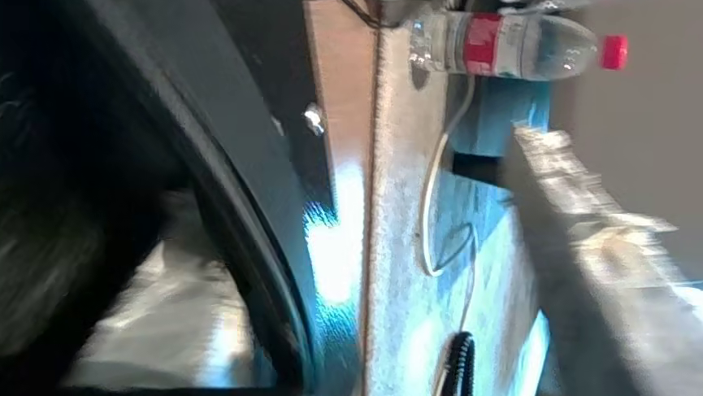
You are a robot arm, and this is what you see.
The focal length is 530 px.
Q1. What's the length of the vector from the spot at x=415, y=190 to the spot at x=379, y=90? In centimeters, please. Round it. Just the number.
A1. 17

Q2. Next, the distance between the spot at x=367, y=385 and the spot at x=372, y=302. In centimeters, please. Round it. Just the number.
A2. 11

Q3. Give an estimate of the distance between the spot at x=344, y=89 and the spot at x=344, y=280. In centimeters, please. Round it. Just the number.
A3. 19

